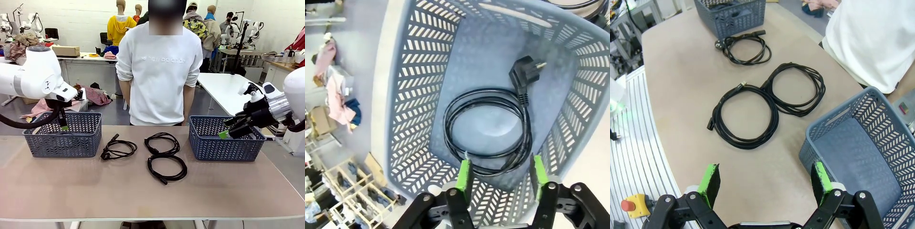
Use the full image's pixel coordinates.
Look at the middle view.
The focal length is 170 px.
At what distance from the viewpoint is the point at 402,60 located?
0.19 m

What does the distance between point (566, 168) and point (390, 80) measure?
0.22 meters

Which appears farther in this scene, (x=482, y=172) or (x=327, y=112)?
(x=327, y=112)

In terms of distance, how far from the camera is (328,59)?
1770 mm

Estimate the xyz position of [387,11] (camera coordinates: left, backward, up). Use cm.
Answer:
(65.4, -131.5, 98.7)

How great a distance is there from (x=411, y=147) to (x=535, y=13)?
0.908 ft

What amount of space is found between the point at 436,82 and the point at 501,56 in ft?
0.37

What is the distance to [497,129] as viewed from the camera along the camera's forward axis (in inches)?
11.28

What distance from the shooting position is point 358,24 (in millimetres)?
1541

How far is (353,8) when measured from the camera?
151.8cm

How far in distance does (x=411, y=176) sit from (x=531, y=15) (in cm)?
30.4

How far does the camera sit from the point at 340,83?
166.7cm

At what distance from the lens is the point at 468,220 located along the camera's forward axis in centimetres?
7.7

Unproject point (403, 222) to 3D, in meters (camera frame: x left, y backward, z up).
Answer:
(0.030, -0.080, -0.058)

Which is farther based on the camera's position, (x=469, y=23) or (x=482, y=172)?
(x=482, y=172)

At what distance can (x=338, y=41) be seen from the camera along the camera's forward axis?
5.832 feet

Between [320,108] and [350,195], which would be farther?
[320,108]
